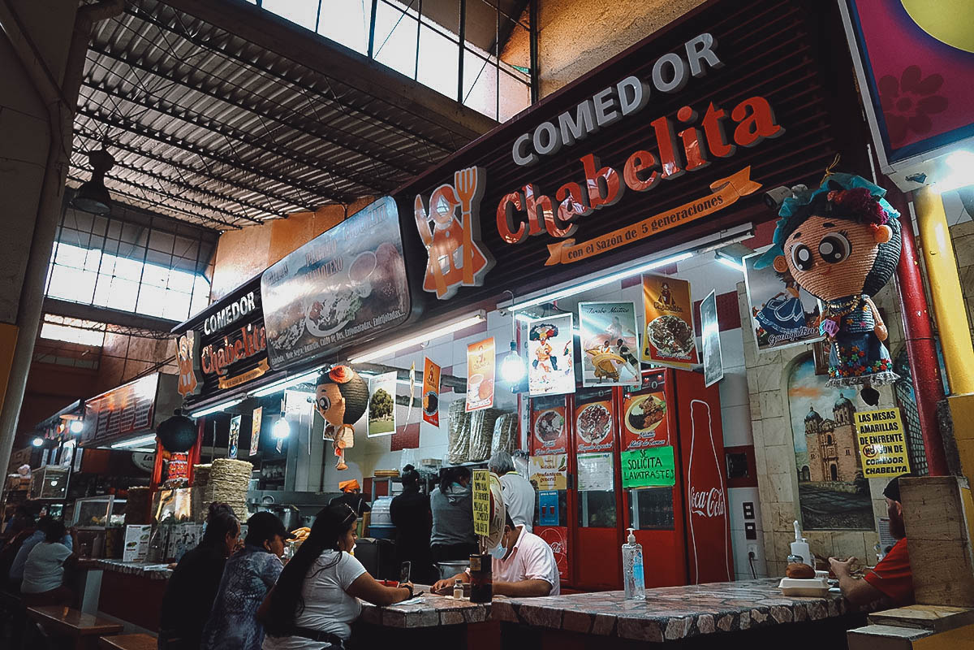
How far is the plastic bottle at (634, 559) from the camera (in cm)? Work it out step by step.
Opposite edges: (630, 528), (635, 599)
Physical size ≈ 35.7 cm
Size in the image = √((635 − 630)² + (599 − 528)²) = 71 px
Focal length ≈ 640 px
Distance from the camera = focal length × physical size ÷ size in the image = 640 × 35.7 ÷ 71 = 321.8 cm
